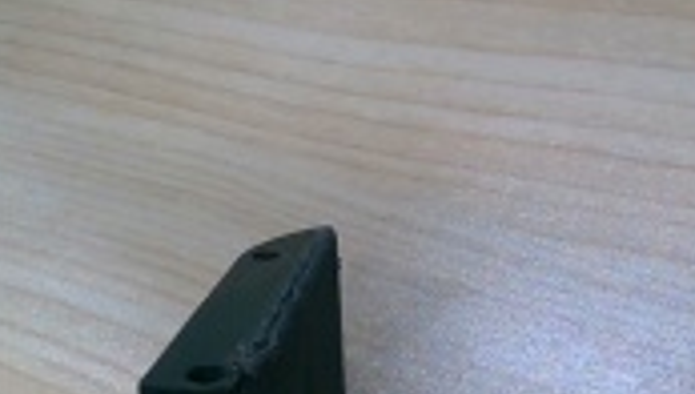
### What is the distance between the camera and the surface at (142, 66)?
14.3 centimeters.

### How far would I have to move to get from the surface at (367, 347) to the surface at (275, 283) in a straight line?
3.2 centimeters.

### Does the gap between the lens and the surface at (275, 283) exceed 4.6 centimeters? Return a boolean.
True

### Checking: how far is the surface at (239, 98) from my camera right now?
13.7 centimeters.

### How far away does the surface at (367, 347) sit from the point where this was shot?
11.1 centimeters.

